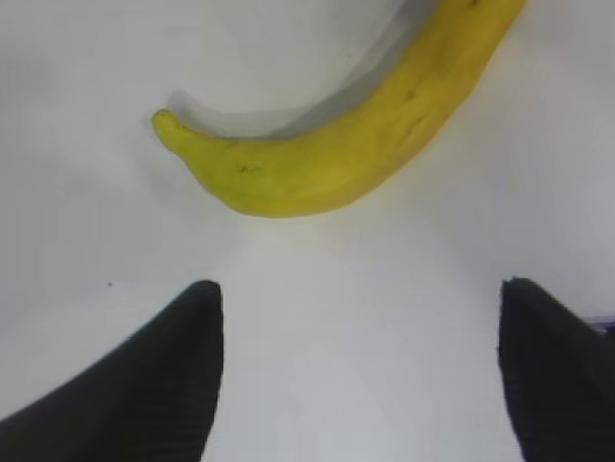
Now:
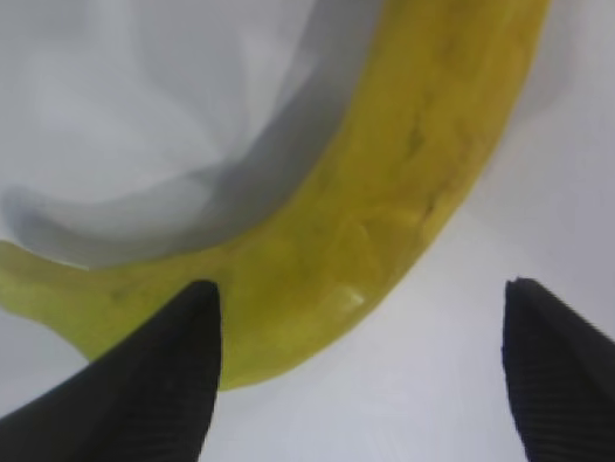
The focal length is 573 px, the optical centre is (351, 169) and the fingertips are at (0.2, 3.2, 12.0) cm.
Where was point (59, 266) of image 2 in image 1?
[196, 131]
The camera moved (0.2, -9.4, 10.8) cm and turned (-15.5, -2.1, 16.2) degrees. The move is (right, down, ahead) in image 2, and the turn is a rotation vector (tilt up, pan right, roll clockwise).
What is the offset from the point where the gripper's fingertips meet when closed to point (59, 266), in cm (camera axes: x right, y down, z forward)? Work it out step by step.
Same point in image 1: (196, 131)
Lens distortion: small
With the camera's turn undone = (196, 131) rotated by (15.5, 2.1, -16.2) degrees = (185, 17)
Shift in y = 17 - 266 = -249 px
Pixels from centre = 17 - 169 = -152 px
Depth = (focal length * move down - pixels from centre * move ahead) / shift = (573 * (-9.4) - (-152) * 10.8) / (-249) = (-5386.2 - (-1641.6)) / (-249) = -3744.6 / (-249) = 15.0 cm
Right of the camera = (x - centre x) * depth / focal length = (59 - 351) * 15.0 / 573 = -7.6 cm
Down from the camera = (y - centre y) * depth / focal length = (266 - 169) * 15.0 / 573 = 2.5 cm
Offset = (right, down, depth) - fingertips = (-7.6, 2.5, 15.0) - (0.2, 3.2, 12.0) = (-7.8, -0.7, 3.0) cm
Between the fingers? no
